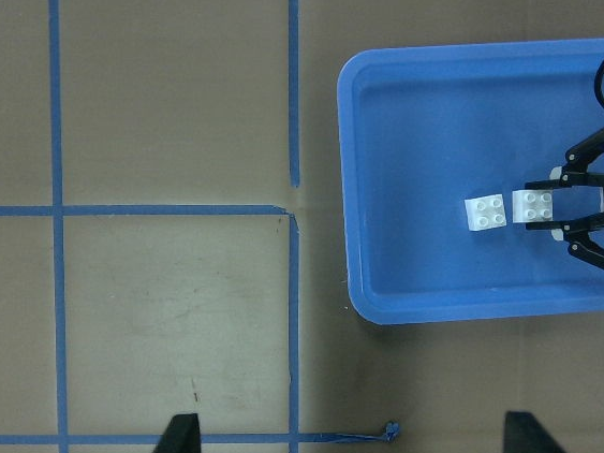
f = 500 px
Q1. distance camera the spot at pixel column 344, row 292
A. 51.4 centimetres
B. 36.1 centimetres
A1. A

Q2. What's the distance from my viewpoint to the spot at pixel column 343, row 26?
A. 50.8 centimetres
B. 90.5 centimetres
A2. A

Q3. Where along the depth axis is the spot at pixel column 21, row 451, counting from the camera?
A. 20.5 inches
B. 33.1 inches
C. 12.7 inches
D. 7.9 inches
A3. A

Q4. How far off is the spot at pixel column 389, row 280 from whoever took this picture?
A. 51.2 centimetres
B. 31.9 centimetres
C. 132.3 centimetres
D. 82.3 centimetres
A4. A

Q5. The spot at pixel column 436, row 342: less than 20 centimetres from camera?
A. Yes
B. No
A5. B

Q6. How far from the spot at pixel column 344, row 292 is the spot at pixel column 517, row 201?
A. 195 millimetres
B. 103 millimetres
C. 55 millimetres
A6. A

